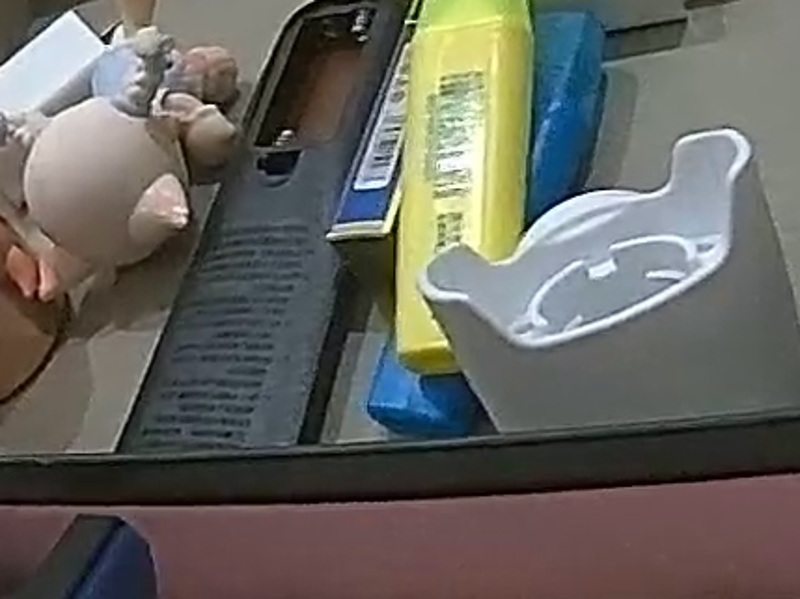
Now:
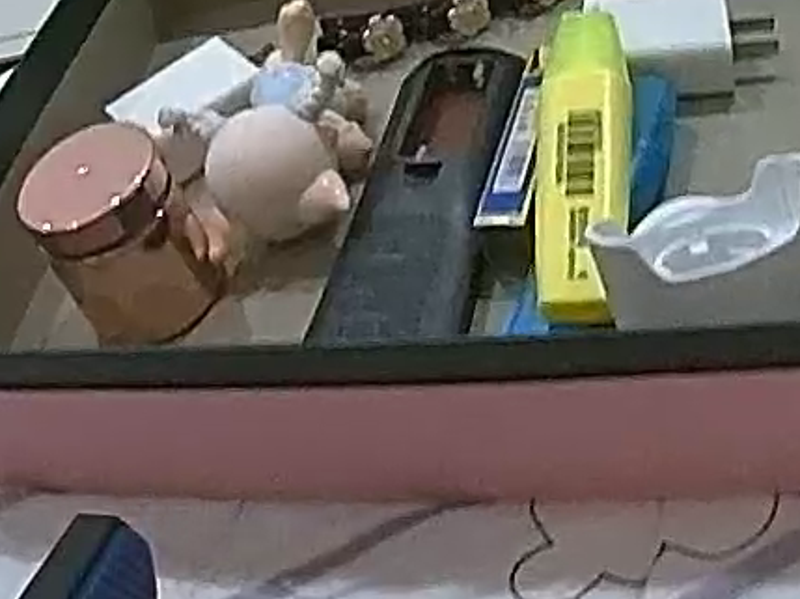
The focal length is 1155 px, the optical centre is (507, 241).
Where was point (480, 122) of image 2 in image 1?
[355, 91]
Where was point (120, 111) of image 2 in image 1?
out of view
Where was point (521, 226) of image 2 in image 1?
[385, 238]
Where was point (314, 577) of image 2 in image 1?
out of view
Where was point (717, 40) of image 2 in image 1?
out of view
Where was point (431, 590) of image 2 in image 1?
out of view
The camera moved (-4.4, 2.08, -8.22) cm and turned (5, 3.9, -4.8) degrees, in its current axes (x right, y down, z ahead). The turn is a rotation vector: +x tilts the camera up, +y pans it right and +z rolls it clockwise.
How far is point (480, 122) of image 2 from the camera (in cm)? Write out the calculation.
Same point in image 1: (355, 91)
Lens distortion: small
Corrected for the turn = (355, 91) rotated by (-5, -3.9, 4.8) degrees = (285, 176)
Shift in x = 285 - 480 = -195 px
Pixels from centre = 285 - 507 = -222 px
Depth = (focal length · move right - pixels from centre · move ahead) / shift = (1155 · (-4.4) - (-222) · (-8.22)) / (-195) = (-5082 - 1824.84) / (-195) = -6906.84 / (-195) = 35.4 cm
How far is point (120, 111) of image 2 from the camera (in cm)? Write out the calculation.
Same point in image 1: out of view, so can't triangulate
Depth ≈ 38.7 cm
